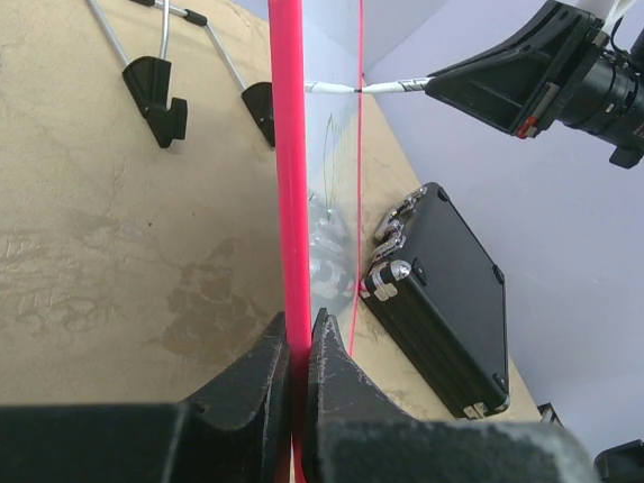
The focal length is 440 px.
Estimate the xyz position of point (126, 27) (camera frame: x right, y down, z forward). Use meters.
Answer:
(-0.173, -0.189, 0.392)

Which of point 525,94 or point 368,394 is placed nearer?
point 368,394

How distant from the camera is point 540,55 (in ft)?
1.101

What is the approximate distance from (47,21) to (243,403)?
0.364m

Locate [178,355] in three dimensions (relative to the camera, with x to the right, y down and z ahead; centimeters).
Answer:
(-8.8, 7.0, 26.8)

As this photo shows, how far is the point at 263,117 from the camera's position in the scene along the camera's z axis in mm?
474

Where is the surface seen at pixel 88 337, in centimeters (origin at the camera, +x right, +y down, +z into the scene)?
(-12.5, 5.2, 23.3)

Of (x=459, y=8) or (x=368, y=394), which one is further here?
(x=459, y=8)

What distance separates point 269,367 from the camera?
0.101 meters

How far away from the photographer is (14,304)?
0.215 metres

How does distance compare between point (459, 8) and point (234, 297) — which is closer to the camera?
point (234, 297)

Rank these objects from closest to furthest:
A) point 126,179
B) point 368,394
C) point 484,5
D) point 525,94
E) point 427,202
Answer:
1. point 368,394
2. point 126,179
3. point 525,94
4. point 427,202
5. point 484,5

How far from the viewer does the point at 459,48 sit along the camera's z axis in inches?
32.43

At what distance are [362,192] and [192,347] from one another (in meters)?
0.375

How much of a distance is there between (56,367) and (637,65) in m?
0.467

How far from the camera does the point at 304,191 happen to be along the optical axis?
0.337 ft

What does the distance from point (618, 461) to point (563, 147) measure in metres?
0.487

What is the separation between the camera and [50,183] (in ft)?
0.861

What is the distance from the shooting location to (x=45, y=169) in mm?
265

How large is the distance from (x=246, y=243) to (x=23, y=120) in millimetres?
173

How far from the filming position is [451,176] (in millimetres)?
831

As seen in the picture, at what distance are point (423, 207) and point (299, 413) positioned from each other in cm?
49.9

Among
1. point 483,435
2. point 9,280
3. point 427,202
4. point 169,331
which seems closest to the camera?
point 483,435
